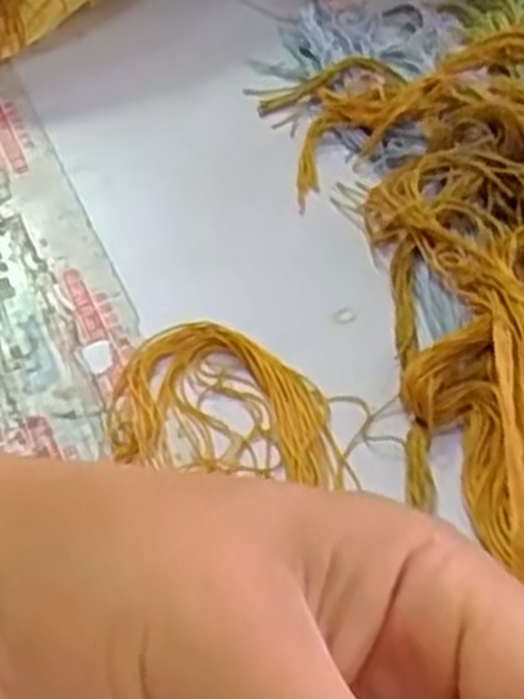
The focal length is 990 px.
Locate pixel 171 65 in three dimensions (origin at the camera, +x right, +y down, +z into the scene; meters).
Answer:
(-0.053, -0.165, 0.573)

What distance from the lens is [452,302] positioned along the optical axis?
0.44m

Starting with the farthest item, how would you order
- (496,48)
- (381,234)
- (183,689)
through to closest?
(496,48) > (381,234) > (183,689)

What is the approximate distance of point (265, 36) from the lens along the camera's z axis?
0.57 meters

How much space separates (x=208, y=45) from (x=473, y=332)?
26.7 cm

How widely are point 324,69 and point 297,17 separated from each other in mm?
43

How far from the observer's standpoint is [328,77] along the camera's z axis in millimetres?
538

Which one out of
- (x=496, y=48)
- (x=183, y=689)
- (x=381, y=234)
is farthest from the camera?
(x=496, y=48)

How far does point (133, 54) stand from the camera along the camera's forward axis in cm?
58.1

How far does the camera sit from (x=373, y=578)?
0.16 meters

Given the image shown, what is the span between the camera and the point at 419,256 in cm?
45.8

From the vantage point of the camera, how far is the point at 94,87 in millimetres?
561

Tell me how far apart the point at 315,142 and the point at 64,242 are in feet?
0.46

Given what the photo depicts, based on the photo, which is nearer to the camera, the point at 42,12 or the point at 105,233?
the point at 105,233

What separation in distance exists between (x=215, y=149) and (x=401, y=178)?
104 mm

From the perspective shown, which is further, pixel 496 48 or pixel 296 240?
pixel 496 48

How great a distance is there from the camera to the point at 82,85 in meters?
0.56

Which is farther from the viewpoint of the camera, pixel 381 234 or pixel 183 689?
pixel 381 234

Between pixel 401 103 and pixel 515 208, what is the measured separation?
85mm

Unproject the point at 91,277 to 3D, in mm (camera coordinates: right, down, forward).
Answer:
(-82, -35, 471)

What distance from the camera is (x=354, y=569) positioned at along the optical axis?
0.16 meters

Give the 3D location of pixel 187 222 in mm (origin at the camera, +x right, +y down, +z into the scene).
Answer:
(-37, -64, 494)

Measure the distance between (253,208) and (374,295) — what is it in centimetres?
8.1
